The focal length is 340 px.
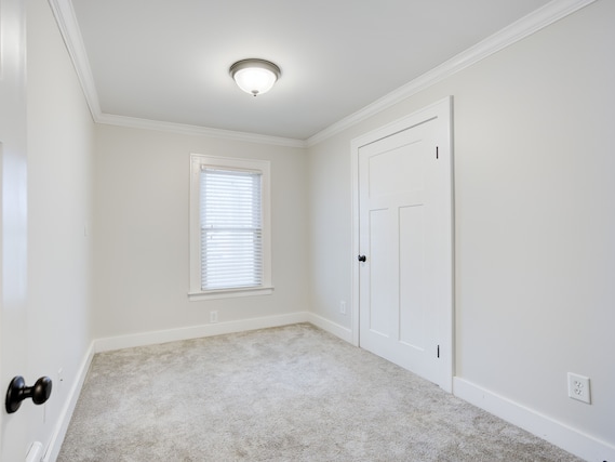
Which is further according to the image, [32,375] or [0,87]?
[32,375]

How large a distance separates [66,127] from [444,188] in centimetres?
255

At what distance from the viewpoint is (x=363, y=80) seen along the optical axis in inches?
108

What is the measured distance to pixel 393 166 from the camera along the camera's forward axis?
304 centimetres

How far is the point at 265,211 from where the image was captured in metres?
4.16

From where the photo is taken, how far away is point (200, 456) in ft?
5.79

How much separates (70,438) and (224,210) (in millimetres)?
2541

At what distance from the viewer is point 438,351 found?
8.51 feet

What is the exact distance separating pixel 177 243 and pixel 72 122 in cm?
172

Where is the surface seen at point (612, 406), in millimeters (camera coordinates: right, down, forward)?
(1473, 848, 1711)

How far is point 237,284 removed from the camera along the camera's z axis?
399 centimetres

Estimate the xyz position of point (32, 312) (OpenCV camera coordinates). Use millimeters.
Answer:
(-1142, 337, 1353)

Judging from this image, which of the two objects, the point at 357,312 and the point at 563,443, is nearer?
the point at 563,443

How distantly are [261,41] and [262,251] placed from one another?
2.48m

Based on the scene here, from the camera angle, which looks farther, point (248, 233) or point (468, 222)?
point (248, 233)

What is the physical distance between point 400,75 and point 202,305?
3026 mm

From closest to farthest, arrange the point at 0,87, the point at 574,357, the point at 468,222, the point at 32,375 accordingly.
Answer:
the point at 0,87, the point at 32,375, the point at 574,357, the point at 468,222

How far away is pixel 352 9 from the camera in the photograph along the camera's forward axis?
1892mm

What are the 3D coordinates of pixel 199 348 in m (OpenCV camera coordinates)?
(-1.09, 1.19, 3.36)

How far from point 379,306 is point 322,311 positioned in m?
1.06

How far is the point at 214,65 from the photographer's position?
96.2 inches

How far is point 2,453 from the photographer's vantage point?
653mm

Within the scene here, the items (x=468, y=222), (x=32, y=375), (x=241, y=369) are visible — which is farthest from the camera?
(x=241, y=369)
